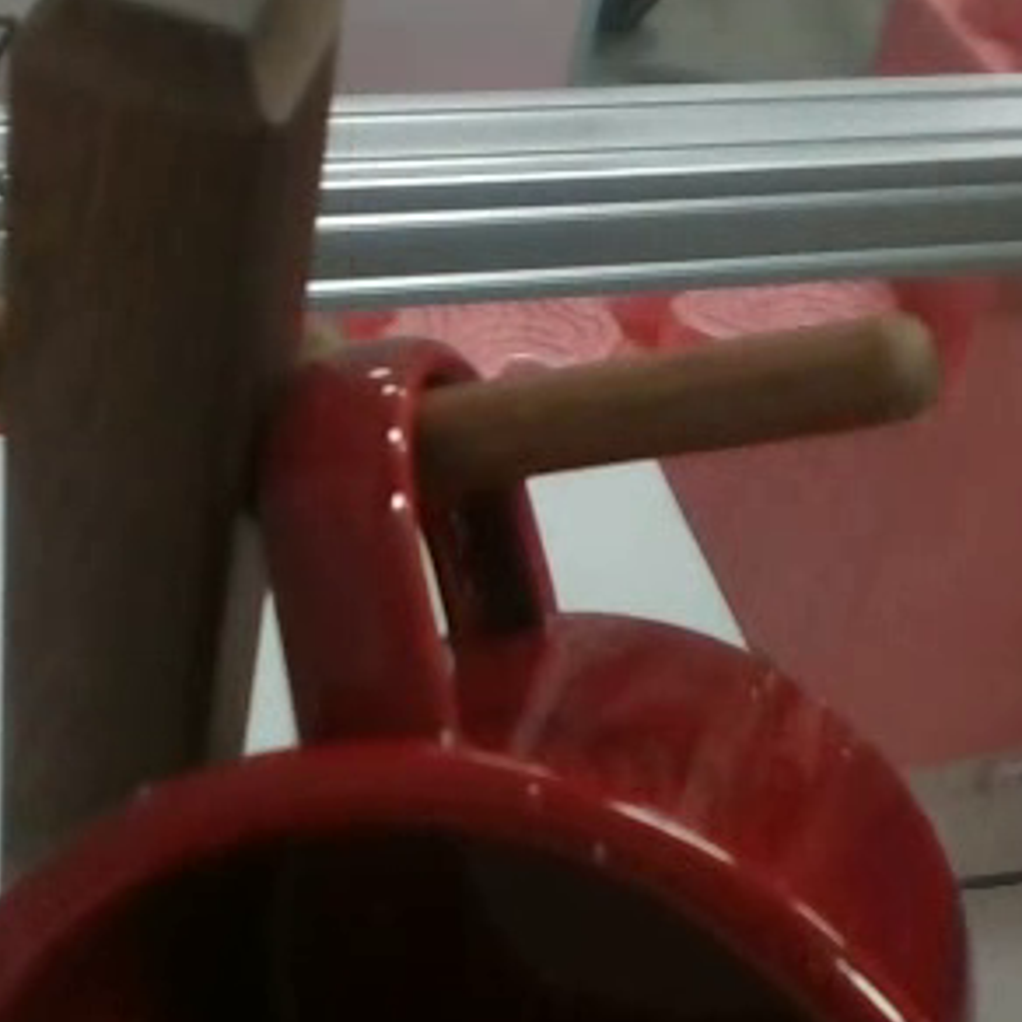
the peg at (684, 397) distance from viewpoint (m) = 0.178
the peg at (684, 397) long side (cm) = 4.4
